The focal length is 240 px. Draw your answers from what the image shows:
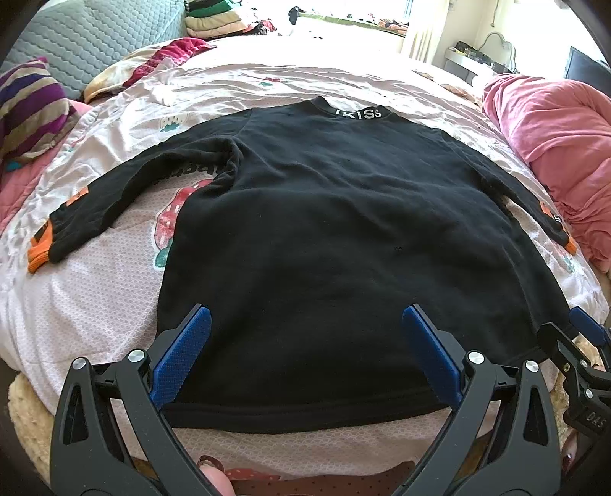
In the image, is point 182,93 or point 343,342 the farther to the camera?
point 182,93

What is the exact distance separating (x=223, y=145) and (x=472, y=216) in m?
0.31

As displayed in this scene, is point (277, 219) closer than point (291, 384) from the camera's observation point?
No

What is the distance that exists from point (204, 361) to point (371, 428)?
12.5 centimetres

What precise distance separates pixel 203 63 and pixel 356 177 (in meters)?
0.84

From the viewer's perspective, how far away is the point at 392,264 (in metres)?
0.19

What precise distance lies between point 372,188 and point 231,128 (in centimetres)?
21.1

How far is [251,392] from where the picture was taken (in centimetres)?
12.5

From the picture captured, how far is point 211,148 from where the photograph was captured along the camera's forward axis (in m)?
0.24

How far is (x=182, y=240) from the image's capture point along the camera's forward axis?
6.31 inches

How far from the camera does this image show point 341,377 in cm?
13.5

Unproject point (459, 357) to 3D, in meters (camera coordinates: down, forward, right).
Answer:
(0.042, 0.066, 0.057)

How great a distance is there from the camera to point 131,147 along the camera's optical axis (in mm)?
293

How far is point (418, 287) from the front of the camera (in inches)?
6.97

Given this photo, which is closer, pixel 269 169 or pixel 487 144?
pixel 269 169

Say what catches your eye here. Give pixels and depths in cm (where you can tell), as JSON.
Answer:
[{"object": "black sweatshirt", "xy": [336, 229], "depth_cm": 19.9}, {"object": "purple-and-beige striped pillow", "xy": [31, 111]}]

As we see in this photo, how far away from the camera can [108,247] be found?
17.4cm

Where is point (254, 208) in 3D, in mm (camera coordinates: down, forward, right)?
(-30, 194, -43)
